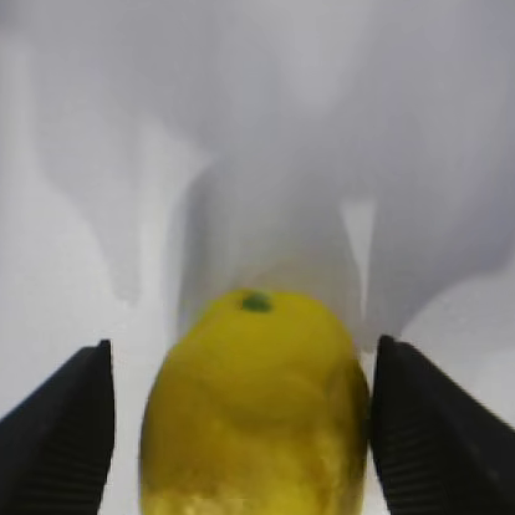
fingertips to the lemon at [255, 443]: 22mm.
